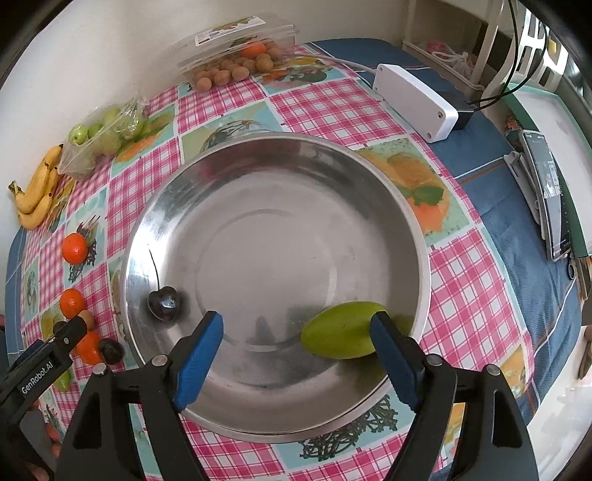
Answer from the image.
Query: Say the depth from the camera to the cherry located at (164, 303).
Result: Seen from the camera, the cherry located at (164, 303) lies at a depth of 6.0 in.
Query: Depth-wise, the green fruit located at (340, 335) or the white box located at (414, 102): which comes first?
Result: Weighing the green fruit located at (340, 335) against the white box located at (414, 102) for camera distance, the nearer is the green fruit.
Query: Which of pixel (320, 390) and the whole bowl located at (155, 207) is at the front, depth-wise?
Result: Between pixel (320, 390) and the whole bowl located at (155, 207), the lens is nearest to pixel (320, 390).
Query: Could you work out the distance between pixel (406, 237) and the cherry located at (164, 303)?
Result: A straight line from pixel (406, 237) to the cherry located at (164, 303) would be 7.3 in long.
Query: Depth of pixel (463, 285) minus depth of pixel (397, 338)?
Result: Pixel (463, 285) is more remote from the camera than pixel (397, 338) by 2.7 in.
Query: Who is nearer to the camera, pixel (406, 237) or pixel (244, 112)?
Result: Looking at pixel (406, 237) and pixel (244, 112), what sits nearer the lens is pixel (406, 237).
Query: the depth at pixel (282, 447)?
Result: From the lens, pixel (282, 447) is about 5.0 in away.
